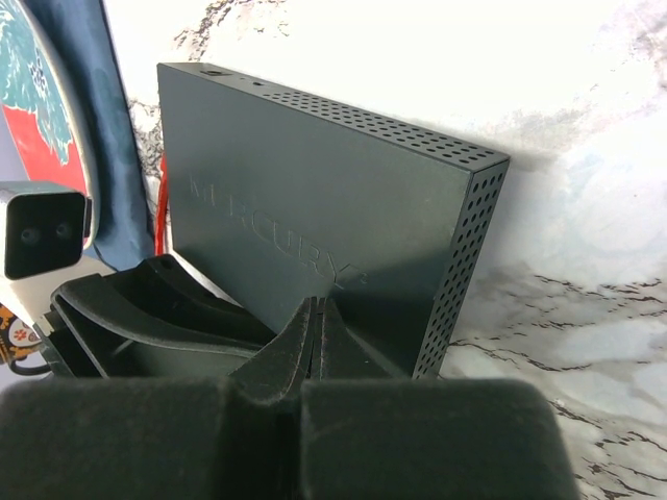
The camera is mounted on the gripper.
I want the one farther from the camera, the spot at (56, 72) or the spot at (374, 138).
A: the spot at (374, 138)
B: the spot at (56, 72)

B

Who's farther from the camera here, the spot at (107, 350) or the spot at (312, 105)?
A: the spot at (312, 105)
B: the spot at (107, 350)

B

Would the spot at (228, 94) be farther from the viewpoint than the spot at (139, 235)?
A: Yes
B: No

B

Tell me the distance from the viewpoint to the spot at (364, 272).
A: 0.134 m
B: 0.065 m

A

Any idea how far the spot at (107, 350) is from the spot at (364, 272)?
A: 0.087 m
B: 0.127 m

B

